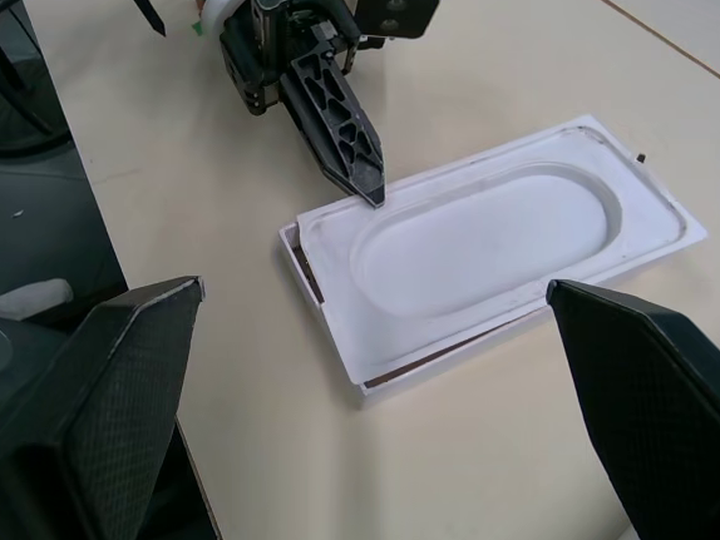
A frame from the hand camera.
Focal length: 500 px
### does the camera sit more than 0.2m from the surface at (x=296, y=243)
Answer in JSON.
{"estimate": true}

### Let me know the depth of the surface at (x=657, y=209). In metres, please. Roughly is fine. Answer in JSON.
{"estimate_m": 0.23}

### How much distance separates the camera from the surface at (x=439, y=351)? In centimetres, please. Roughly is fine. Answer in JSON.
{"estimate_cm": 20}

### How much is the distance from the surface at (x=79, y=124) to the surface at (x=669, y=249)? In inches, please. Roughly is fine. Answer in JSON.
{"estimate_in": 13}

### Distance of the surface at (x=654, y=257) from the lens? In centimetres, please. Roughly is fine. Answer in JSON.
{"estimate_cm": 22}

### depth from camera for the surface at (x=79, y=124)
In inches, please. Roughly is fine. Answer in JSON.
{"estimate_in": 12}

